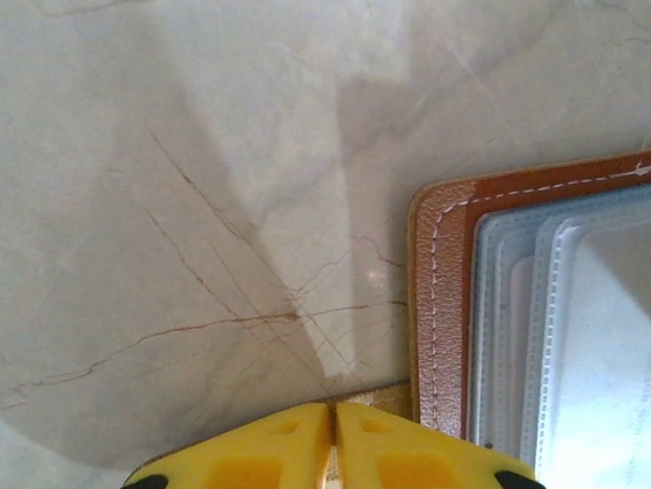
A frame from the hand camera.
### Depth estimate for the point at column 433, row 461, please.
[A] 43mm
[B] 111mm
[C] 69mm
[C]

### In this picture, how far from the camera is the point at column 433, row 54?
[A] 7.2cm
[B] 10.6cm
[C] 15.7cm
[A]

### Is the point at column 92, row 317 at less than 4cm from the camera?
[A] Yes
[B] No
[B]

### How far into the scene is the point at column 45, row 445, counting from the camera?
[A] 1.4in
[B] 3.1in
[B]

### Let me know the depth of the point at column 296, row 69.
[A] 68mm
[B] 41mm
[A]

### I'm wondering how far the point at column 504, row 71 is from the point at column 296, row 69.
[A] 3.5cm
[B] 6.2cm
[A]

